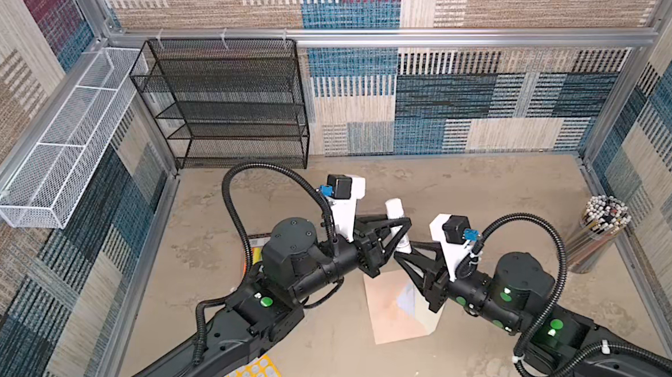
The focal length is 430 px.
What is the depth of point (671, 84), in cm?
92.8
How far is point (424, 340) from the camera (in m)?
0.899
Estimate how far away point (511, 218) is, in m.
0.560
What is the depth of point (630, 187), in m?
1.084
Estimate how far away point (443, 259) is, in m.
0.606
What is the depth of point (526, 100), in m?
1.133
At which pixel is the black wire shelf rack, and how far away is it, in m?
(219, 100), 1.117 m
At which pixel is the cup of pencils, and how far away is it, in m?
(604, 217), 0.862 m
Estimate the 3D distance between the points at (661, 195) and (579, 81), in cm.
33.3
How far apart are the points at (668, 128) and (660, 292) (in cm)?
36.9
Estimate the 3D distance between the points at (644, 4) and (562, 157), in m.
0.428
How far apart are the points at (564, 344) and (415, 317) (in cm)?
41.2
